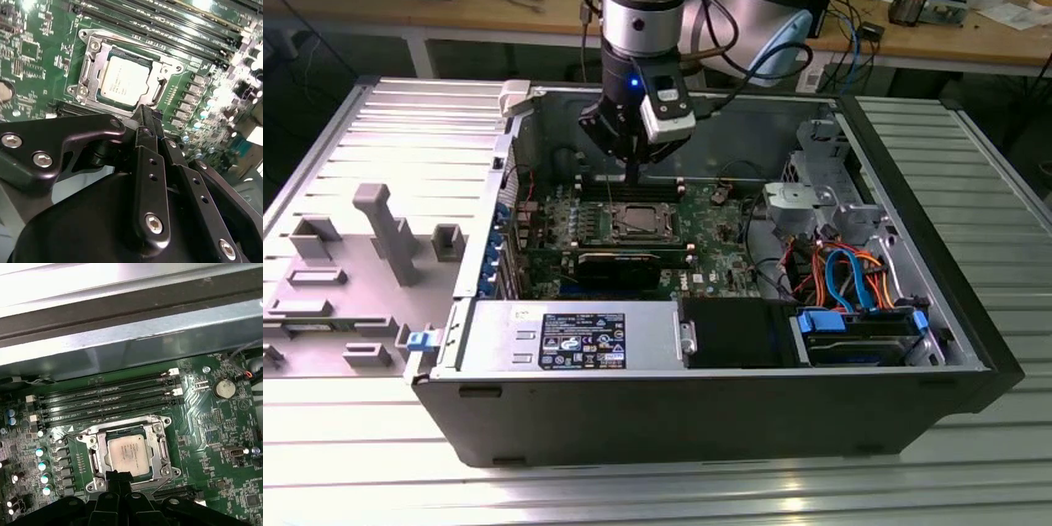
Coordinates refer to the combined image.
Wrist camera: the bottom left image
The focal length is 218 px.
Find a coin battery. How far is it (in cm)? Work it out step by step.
Pixel: (225, 388)
Edge pixels: (213, 388), (235, 388)
Span in the image = 235 - 213 = 22 px
Physical span: about 2.3 cm
Distance = focal length * physical span / span in the image = 218 * 2.3 / 22 = 22.8 cm
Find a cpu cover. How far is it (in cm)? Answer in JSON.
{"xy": [159, 449], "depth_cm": 22.5}
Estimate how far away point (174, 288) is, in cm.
8.3
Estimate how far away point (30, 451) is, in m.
0.234
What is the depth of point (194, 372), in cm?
23.2
